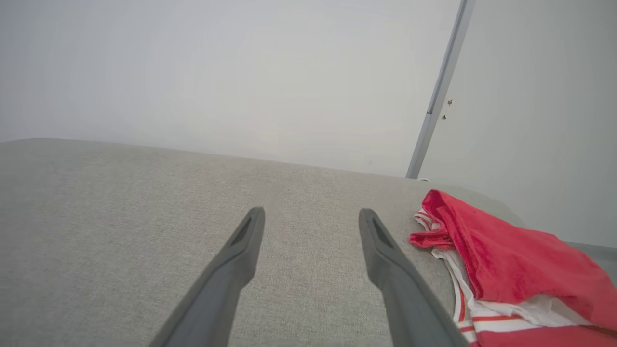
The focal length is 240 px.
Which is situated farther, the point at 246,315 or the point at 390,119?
the point at 390,119

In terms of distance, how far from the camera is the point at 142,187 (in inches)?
13.21

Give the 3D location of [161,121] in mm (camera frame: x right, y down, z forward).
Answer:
(-386, -136, 627)

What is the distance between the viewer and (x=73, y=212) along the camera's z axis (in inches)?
11.10

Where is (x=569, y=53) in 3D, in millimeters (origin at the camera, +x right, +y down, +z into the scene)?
(644, -293, 547)

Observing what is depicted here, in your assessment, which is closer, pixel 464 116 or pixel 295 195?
pixel 295 195

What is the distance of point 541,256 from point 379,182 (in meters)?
0.231

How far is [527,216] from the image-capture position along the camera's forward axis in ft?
2.456

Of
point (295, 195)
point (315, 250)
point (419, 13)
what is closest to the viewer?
point (315, 250)

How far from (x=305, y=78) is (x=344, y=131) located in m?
0.159

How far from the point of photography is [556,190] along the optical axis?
703mm

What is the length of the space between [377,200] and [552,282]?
205mm

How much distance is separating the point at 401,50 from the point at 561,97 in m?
0.471

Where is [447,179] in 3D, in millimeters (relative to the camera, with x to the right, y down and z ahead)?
(419, 21, 712)

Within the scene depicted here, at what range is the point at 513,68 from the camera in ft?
1.875

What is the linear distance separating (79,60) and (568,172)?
1.377 meters

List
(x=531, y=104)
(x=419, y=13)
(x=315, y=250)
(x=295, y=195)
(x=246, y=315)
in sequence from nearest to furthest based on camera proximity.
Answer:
(x=246, y=315) < (x=315, y=250) < (x=295, y=195) < (x=419, y=13) < (x=531, y=104)

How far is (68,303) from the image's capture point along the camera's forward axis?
0.191 meters

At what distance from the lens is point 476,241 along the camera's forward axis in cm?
24.2

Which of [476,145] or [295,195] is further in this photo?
[476,145]

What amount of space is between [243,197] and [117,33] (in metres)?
0.537

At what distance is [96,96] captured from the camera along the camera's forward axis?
0.609 meters

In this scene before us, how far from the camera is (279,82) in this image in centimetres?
56.4
